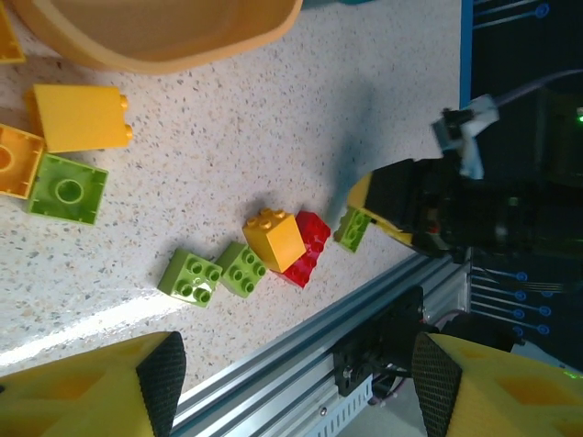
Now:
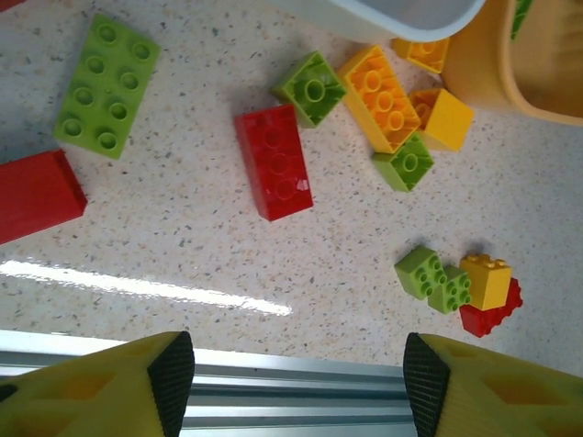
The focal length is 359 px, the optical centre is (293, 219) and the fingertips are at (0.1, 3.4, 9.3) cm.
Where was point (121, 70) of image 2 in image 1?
out of view
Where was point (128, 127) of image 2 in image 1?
out of view
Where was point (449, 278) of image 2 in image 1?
[227, 265]
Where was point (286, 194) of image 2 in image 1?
out of view
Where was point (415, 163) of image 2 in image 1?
[80, 189]
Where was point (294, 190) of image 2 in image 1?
out of view
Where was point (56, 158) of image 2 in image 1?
out of view
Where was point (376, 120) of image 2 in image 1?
out of view
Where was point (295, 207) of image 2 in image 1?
out of view
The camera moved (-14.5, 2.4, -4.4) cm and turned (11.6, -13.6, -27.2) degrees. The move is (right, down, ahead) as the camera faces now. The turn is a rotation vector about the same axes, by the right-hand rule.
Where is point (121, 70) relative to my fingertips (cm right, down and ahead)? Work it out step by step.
In image 1: out of view, so can't triangulate
Depth ≈ 17.9 cm
Right of the camera = (x - centre x) · depth / focal length = (121 - 293) · 17.9 / 359 = -8.6 cm
Down from the camera = (y - centre y) · depth / focal length = (70 - 219) · 17.9 / 359 = -7.4 cm
Offset = (right, down, depth) - fingertips = (-8.6, -7.4, 17.9) - (0.1, 3.4, 9.3) = (-8.7, -10.8, 8.6) cm
Between the fingers? no
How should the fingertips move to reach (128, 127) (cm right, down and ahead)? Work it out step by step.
In image 1: out of view, so can't triangulate
Depth ≈ 18.4 cm
Right of the camera ≈ -8.6 cm
Down from the camera ≈ -4.8 cm
Offset = (right, down, depth) - fingertips = (-8.6, -4.8, 18.4) - (0.1, 3.4, 9.3) = (-8.7, -8.2, 9.1) cm
Between the fingers? no
